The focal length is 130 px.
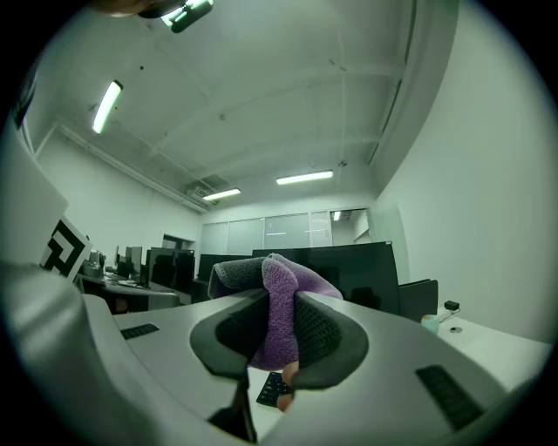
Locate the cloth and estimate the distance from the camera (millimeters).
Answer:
(280,322), 89 millimeters

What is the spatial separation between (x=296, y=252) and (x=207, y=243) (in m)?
4.663

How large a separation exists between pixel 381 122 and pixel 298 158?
2182 millimetres

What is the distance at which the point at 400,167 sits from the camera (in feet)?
5.724

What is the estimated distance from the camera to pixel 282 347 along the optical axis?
82mm

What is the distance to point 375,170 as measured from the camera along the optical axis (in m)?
2.939

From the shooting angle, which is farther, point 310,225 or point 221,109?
point 310,225

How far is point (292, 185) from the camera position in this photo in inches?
149.32

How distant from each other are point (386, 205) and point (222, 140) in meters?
3.933

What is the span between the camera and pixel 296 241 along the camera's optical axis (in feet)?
11.123

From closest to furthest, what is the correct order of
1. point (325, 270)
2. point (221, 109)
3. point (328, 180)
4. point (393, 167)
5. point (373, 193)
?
point (325, 270) < point (221, 109) < point (393, 167) < point (373, 193) < point (328, 180)

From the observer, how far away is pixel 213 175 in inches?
150.15

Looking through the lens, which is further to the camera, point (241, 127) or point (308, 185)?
point (308, 185)

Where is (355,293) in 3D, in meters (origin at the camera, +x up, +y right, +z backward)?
(-0.267, 0.285, -0.453)

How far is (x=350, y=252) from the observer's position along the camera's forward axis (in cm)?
52.5

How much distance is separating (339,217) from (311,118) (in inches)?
98.17

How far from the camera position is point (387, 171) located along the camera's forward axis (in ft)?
7.710

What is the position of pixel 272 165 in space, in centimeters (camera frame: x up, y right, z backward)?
(174.6, -29.7, -355.4)
